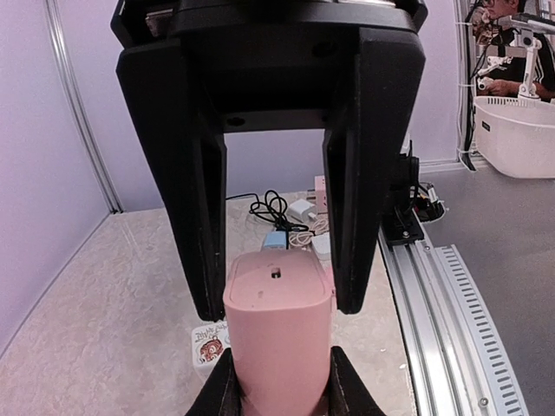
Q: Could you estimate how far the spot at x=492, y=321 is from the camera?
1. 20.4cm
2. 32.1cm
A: 2
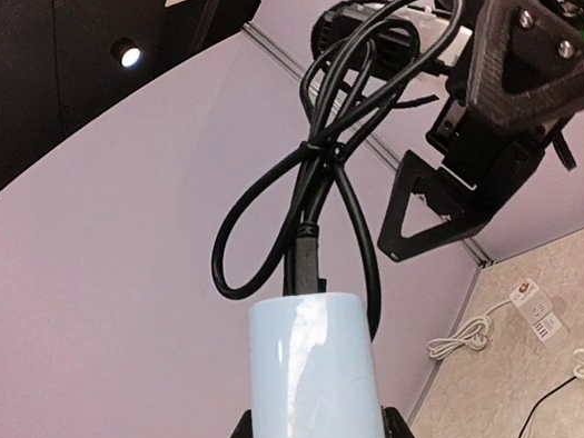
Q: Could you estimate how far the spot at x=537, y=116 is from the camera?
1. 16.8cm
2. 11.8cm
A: 2
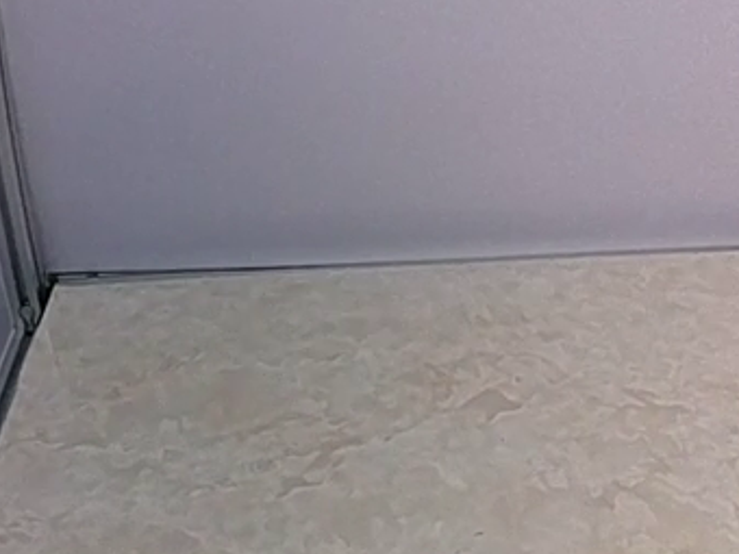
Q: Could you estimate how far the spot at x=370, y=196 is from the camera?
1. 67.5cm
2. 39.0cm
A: 1
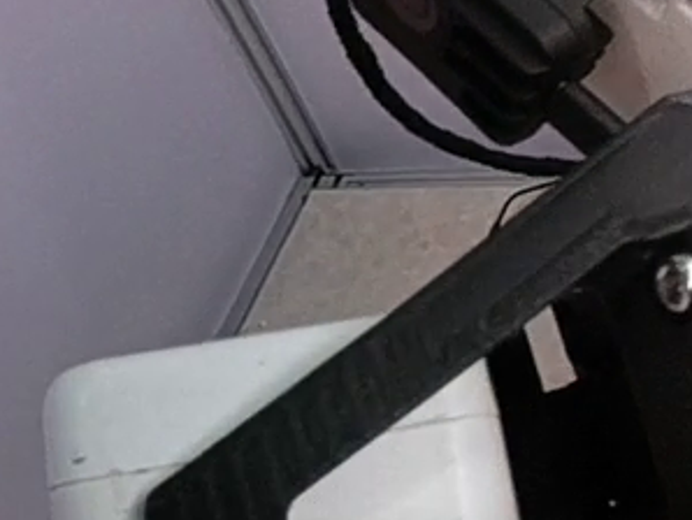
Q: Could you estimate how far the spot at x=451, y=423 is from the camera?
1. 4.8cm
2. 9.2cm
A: 2
